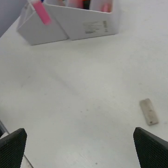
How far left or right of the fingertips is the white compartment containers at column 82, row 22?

right by 4 millimetres

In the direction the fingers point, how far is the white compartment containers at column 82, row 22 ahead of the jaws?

368 millimetres

